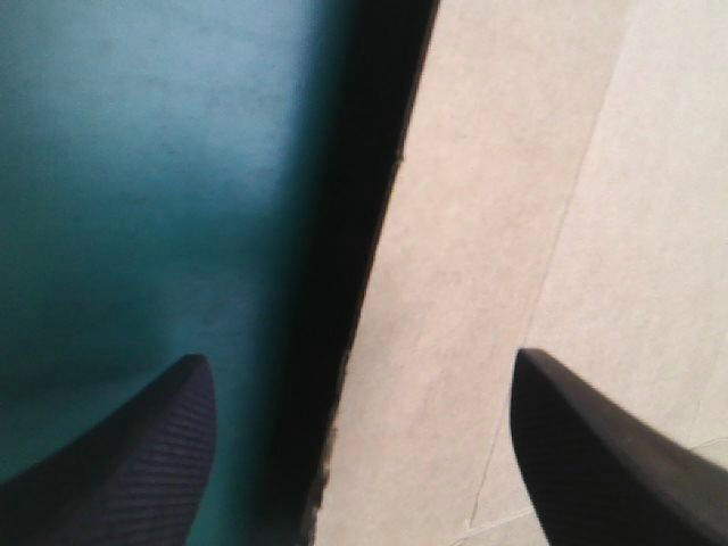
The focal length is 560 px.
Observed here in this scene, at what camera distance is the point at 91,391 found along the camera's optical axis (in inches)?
5.26

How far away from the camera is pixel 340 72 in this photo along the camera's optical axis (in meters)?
0.144

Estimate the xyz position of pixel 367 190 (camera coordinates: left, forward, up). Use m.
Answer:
(-0.002, 0.160, 0.016)

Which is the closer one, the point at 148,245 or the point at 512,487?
the point at 148,245

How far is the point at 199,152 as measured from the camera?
0.131m

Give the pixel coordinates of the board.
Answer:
(512,228)

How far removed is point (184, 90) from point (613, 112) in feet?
0.507

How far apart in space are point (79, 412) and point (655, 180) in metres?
0.224

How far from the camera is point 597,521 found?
0.082m

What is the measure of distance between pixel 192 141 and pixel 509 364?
13.6cm

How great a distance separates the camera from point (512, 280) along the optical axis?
0.186 metres

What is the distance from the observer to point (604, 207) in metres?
0.221

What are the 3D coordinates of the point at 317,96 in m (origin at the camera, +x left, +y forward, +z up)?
(0.011, 0.143, 0.038)

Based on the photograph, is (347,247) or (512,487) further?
(512,487)

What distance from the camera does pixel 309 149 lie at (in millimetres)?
146

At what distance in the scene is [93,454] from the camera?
0.259ft

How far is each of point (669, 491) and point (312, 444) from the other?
0.124 m

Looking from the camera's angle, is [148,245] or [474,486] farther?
[474,486]
